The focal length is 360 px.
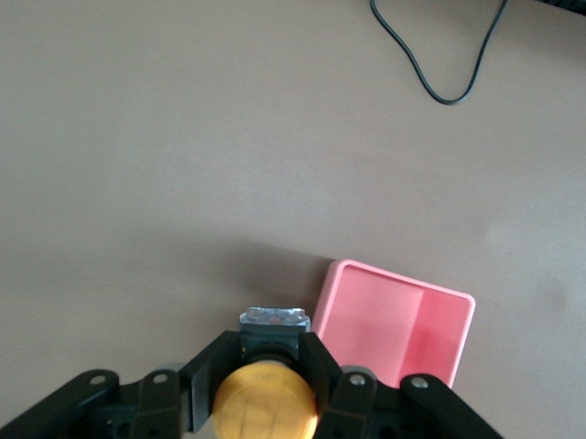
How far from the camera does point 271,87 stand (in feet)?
1.06

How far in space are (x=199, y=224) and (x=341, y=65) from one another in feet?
0.64

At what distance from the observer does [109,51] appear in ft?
1.02

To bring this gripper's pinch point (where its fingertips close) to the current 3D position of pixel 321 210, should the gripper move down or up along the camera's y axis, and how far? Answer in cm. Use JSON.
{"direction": "up", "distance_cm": 6.9}

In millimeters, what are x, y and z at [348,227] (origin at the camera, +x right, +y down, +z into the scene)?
(49, 6, 328)

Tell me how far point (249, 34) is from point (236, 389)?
0.994ft

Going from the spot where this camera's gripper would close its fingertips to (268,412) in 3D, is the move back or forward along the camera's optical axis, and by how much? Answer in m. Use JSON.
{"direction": "back", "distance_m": 0.044}

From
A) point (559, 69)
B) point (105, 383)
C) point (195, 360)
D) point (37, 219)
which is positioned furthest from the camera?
point (559, 69)

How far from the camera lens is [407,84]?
0.33m

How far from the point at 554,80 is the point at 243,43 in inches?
11.78

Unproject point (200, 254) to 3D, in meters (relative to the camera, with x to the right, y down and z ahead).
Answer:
(-0.085, 0.031, 0.320)

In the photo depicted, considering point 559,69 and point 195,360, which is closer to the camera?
point 195,360

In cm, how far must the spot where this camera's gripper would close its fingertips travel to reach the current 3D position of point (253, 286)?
16.2

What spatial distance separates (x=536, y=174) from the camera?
339mm

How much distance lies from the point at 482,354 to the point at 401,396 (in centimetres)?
28.8

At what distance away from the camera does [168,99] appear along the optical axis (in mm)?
316

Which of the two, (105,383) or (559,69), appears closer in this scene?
(105,383)

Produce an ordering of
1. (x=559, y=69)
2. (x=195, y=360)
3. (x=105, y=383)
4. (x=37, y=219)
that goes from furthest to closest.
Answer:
(x=559, y=69)
(x=37, y=219)
(x=195, y=360)
(x=105, y=383)

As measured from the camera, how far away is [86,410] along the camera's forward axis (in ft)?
0.32

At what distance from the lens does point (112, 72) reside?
312mm

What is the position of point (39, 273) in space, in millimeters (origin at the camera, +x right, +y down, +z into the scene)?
(-226, 47, 310)

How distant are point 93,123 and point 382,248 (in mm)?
283

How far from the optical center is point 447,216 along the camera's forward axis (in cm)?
33.4

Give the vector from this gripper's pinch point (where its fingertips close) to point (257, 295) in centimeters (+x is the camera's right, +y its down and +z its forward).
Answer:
(-2.3, 0.9, 16.0)

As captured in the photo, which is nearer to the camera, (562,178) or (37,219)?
(37,219)

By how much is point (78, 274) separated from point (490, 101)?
1.355 feet

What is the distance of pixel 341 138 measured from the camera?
32.7cm
